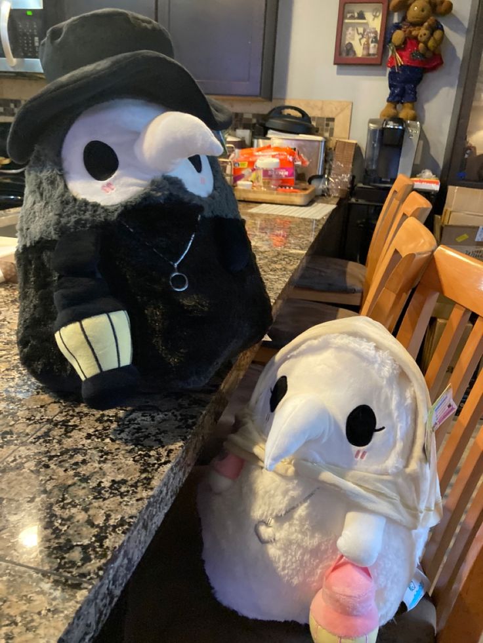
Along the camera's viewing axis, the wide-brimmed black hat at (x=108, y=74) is 85.4 cm out.
